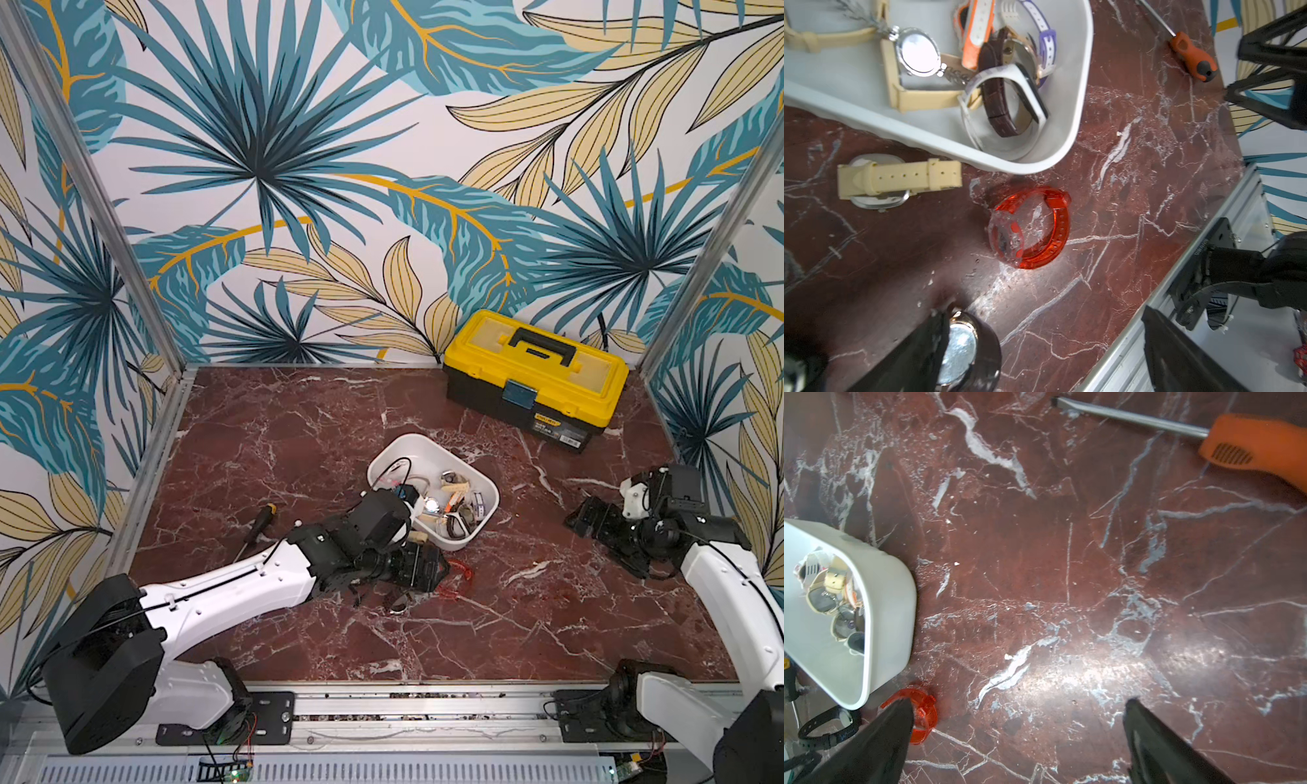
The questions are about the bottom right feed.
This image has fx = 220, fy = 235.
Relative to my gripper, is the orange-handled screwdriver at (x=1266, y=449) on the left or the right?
right

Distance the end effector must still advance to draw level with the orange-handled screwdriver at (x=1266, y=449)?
around 0.058 meters

